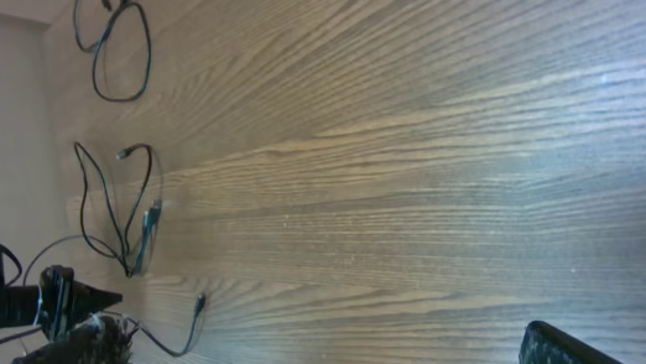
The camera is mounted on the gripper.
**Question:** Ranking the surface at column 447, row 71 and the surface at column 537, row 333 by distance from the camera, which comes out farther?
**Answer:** the surface at column 447, row 71

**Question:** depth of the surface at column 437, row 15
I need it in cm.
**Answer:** about 33.7 cm

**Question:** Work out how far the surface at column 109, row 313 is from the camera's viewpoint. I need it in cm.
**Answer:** about 80.5 cm

